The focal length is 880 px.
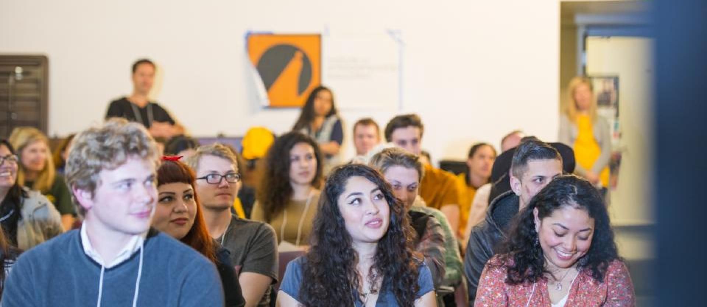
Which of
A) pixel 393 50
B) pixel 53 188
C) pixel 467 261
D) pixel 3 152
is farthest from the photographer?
pixel 393 50

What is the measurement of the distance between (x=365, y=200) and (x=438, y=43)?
4.82 m

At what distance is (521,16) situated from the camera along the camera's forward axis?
7473 millimetres

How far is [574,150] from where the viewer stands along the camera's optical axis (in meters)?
6.66

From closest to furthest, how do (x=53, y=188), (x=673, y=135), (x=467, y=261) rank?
(x=673, y=135), (x=467, y=261), (x=53, y=188)

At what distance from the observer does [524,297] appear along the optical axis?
2652mm

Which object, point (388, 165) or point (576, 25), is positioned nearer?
point (388, 165)

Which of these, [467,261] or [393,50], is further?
[393,50]

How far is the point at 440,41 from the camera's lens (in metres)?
7.52

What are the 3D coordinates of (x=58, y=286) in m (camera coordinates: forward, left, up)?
(2.06, 0.69, -0.31)

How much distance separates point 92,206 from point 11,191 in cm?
235

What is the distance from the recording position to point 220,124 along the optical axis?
299 inches

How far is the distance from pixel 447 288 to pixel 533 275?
0.85m

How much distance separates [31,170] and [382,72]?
3199mm

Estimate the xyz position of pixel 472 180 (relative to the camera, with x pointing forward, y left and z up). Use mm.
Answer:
(5992, -808, -182)

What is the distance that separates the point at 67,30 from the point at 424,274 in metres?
5.52

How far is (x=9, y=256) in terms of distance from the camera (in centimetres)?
298

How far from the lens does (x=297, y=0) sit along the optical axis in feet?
24.6

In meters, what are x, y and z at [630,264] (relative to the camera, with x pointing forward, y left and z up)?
(0.90, -0.28, -0.11)

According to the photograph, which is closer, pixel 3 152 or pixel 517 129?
pixel 3 152

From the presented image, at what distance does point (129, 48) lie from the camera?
7516 mm

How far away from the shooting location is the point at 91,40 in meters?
7.50

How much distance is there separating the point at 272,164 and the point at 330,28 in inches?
126
